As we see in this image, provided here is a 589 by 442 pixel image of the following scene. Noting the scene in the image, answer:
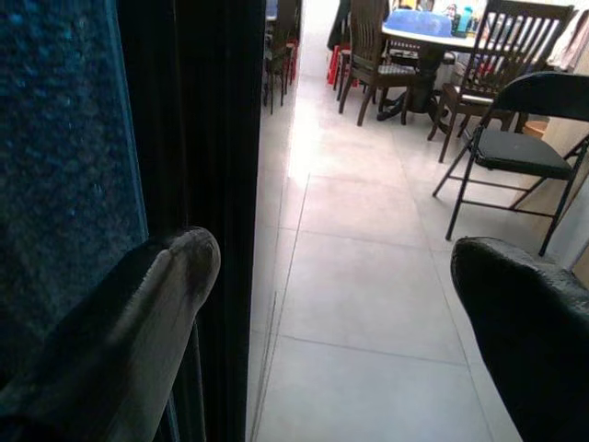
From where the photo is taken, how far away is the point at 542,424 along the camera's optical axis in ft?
0.225

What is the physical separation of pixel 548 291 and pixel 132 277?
0.076 meters

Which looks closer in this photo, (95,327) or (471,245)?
(95,327)

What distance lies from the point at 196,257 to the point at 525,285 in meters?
0.071

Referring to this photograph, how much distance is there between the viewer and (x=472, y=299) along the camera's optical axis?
9.3 cm

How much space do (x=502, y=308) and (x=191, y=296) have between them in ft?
0.227

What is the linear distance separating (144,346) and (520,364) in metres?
0.072

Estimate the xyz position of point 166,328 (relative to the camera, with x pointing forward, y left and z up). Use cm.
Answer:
(7.1, 2.5, -2.1)

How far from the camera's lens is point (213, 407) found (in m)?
0.386

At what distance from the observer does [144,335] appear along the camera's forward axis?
0.203ft

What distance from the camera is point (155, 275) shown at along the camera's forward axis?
0.069 metres

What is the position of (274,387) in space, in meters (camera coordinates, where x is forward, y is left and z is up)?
(0.942, 0.054, -0.428)

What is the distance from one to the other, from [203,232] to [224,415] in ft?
1.238

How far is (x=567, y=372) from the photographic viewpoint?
0.063m

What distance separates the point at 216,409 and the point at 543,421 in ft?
1.261

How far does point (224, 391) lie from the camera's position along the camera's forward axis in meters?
0.378

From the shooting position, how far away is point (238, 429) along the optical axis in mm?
444

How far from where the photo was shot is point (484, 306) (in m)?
0.087

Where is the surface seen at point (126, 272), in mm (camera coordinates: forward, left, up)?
(69, 32, -10)
